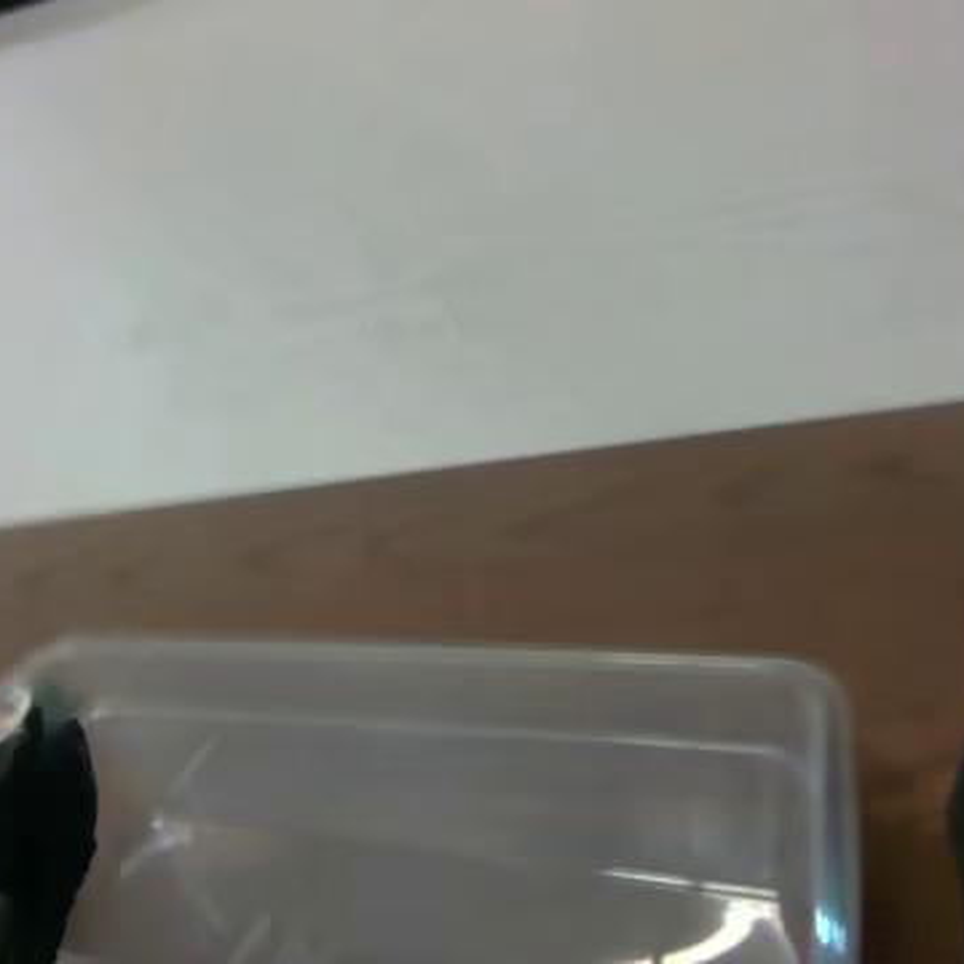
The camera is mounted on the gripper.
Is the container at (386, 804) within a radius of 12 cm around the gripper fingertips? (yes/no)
no

